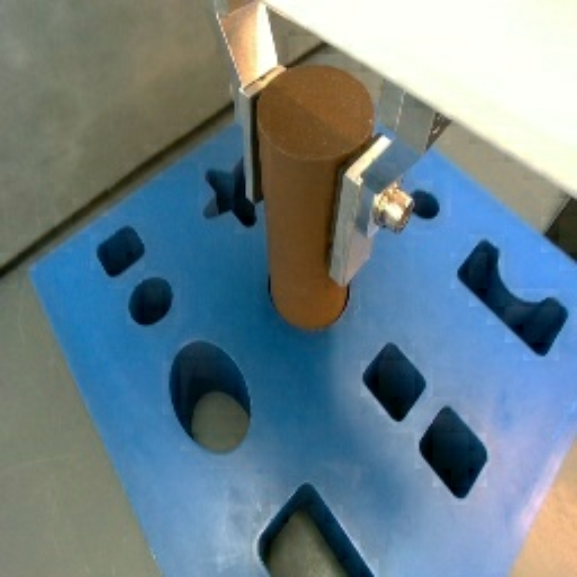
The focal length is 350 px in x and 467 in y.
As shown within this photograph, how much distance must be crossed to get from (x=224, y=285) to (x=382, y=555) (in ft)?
0.381

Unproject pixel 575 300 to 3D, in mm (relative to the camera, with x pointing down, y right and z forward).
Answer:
(4, 154, 183)

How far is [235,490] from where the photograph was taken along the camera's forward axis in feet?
0.470

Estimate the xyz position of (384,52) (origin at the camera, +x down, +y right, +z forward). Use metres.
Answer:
(-0.039, 0.022, 0.076)

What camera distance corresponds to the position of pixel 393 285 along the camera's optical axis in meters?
0.186

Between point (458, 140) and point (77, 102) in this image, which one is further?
point (458, 140)

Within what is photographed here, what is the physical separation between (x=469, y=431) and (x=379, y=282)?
6.7cm

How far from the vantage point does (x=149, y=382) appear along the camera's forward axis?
6.40 inches

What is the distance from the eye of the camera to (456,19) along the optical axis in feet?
0.213

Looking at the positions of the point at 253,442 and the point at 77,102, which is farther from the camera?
the point at 77,102

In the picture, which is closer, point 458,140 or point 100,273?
point 100,273

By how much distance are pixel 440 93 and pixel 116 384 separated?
0.155 meters

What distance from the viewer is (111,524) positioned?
0.593ft

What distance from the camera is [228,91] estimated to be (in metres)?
0.315

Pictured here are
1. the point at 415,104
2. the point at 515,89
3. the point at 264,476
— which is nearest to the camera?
the point at 515,89

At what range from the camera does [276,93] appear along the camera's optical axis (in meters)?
0.128

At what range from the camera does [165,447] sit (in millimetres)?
150

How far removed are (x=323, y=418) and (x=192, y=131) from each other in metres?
0.228

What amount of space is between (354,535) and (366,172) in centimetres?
10.3

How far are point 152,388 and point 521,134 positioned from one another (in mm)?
152

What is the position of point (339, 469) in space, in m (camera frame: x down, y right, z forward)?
(0.056, 0.024, 0.147)

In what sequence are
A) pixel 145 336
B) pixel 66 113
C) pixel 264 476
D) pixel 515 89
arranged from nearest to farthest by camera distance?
pixel 515 89 < pixel 264 476 < pixel 145 336 < pixel 66 113

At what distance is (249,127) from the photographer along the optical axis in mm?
135
